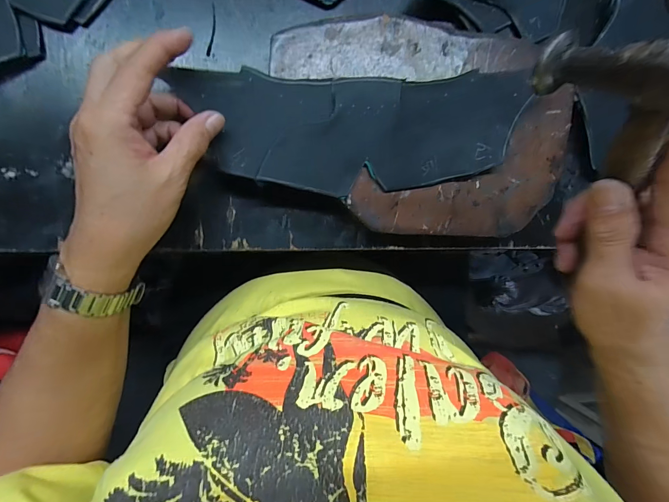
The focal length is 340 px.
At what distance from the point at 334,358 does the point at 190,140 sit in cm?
17.1

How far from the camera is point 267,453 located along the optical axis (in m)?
0.152

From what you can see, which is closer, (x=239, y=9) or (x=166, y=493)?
(x=166, y=493)

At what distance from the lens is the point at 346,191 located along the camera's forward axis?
28.2cm

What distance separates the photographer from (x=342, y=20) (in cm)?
27.2

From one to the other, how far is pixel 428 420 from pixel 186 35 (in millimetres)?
273

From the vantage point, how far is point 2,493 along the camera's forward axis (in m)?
0.187

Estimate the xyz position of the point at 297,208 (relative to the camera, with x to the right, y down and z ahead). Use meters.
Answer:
(-0.033, -0.037, 0.297)

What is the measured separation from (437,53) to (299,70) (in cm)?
11.9

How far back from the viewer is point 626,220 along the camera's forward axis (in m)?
0.184

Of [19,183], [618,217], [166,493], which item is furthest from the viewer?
[19,183]

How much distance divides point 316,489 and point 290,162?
0.214 m

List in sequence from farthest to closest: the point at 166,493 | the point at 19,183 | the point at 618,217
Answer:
the point at 19,183
the point at 618,217
the point at 166,493

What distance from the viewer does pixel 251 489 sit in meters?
0.143

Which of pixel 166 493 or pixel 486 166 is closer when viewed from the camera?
pixel 166 493

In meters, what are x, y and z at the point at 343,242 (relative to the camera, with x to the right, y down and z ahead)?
(0.008, -0.007, 0.307)

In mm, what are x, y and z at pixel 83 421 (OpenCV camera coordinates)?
(-183, 125, 238)

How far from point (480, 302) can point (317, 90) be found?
93.8cm

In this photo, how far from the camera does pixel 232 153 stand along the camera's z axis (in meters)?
0.259

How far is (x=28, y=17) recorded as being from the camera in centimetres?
24.4

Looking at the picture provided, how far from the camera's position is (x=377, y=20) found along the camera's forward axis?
27.7cm

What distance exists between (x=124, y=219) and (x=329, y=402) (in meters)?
0.161
